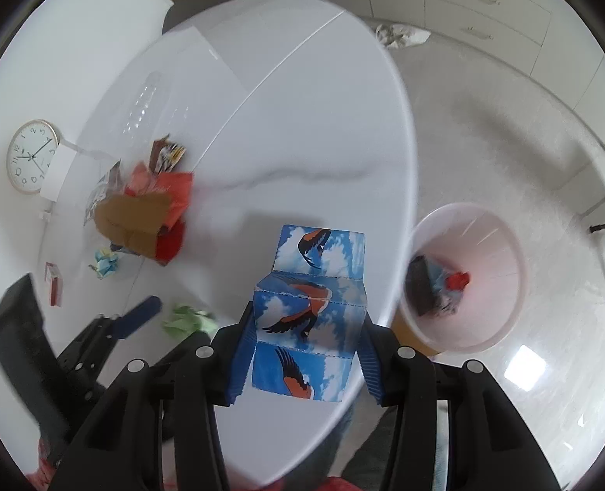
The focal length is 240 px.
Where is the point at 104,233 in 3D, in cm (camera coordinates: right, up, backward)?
(-17.5, 1.1, -15.8)

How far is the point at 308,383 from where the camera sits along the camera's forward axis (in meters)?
0.11

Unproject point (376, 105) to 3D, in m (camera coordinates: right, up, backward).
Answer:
(0.063, 0.120, -0.173)

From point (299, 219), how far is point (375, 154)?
0.08 m

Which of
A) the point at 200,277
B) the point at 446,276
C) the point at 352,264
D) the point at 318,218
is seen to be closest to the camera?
the point at 352,264

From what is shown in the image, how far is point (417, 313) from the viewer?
47.7 centimetres

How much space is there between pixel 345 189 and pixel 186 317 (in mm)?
151

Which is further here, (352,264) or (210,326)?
(210,326)

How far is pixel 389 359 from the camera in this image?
74 millimetres

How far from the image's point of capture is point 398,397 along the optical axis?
0.199 ft

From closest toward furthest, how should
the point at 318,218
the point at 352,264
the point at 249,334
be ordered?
the point at 249,334 < the point at 352,264 < the point at 318,218

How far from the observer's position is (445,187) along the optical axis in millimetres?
828

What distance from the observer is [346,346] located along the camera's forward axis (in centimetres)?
10.2

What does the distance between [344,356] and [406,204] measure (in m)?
0.11

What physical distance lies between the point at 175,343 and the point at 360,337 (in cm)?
17.9

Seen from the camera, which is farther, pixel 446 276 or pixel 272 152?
pixel 446 276

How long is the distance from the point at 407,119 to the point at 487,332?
38.5cm

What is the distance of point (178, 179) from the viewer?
0.649 ft

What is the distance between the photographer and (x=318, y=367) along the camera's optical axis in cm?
10.5

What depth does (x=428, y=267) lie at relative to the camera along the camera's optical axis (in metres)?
0.52

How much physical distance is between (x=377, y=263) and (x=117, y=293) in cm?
29.8

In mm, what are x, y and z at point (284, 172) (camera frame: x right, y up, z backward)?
(-15, 58, -186)

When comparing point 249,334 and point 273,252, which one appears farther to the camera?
point 273,252
